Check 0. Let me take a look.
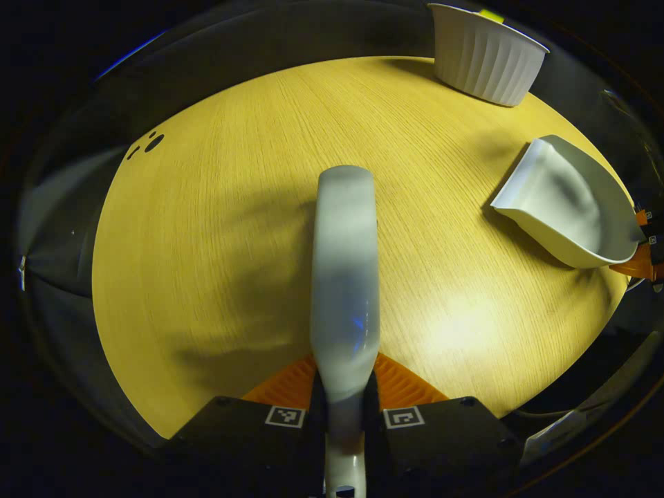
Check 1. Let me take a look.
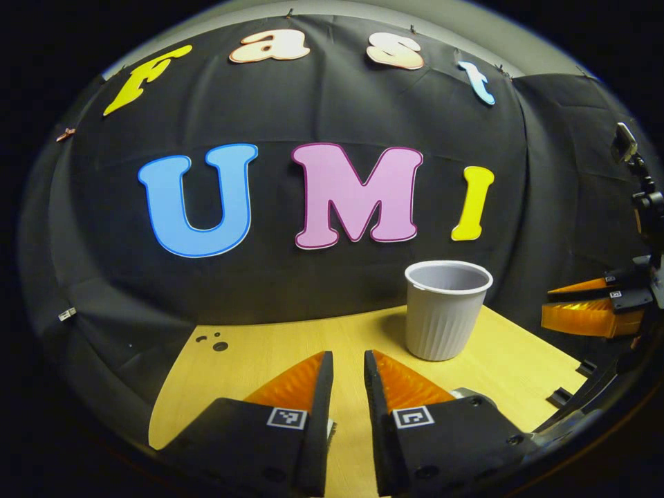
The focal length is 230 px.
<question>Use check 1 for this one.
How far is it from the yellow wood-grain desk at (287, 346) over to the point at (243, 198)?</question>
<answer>around 45.5 cm</answer>
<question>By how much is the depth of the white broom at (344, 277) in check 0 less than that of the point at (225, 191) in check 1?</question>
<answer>30.8 cm</answer>
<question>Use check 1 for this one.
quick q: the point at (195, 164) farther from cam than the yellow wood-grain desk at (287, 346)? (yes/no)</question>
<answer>no</answer>
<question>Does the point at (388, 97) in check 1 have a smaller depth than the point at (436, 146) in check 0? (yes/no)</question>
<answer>no</answer>
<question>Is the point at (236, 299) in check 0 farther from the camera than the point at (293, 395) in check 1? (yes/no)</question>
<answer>yes</answer>
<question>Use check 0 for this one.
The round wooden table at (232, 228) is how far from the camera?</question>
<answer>around 17.9 cm</answer>
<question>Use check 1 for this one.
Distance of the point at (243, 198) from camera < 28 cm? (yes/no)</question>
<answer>no</answer>
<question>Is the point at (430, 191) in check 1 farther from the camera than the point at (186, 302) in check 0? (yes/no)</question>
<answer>yes</answer>
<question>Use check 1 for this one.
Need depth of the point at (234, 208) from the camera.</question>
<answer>around 43.5 cm</answer>
